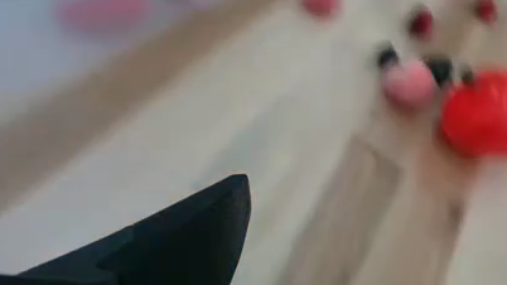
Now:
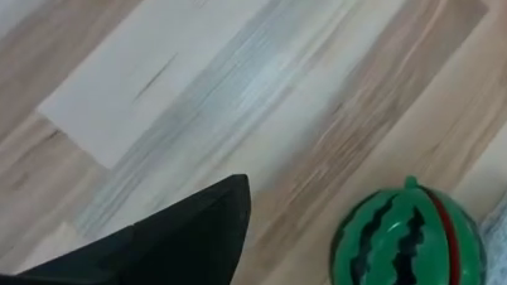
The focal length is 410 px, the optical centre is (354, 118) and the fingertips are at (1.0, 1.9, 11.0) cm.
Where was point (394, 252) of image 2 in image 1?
out of view
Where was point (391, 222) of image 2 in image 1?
out of view
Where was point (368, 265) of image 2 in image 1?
out of view
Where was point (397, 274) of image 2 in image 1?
out of view
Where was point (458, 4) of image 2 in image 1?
[379, 169]
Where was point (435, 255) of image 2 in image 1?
out of view
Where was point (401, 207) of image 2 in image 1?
out of view
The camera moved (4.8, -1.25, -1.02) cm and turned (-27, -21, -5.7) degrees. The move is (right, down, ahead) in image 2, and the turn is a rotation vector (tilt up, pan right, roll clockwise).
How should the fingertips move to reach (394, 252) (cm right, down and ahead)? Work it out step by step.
In image 1: out of view, so can't triangulate
Depth by eye ≈ 15.4 cm
Right of the camera = (x - centre x) * depth / focal length = (394 - 354) * 15.4 / 410 = 1.5 cm
Down from the camera = (y - centre y) * depth / focal length = (252 - 118) * 15.4 / 410 = 5.0 cm
From the fingertips = (right, down, depth) - fingertips = (1.5, 5.0, 15.4) - (1.0, 1.9, 11.0) = (0.5, 3.1, 4.4) cm
Between the fingers? no
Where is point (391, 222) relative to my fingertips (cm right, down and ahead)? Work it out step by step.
In image 1: out of view, so can't triangulate
Depth by eye ≈ 16.0 cm
Right of the camera = (x - centre x) * depth / focal length = (391 - 354) * 16.0 / 410 = 1.4 cm
Down from the camera = (y - centre y) * depth / focal length = (222 - 118) * 16.0 / 410 = 4.1 cm
From the fingertips = (right, down, depth) - fingertips = (1.4, 4.1, 16.0) - (1.0, 1.9, 11.0) = (0.4, 2.2, 5.0) cm
Between the fingers? no
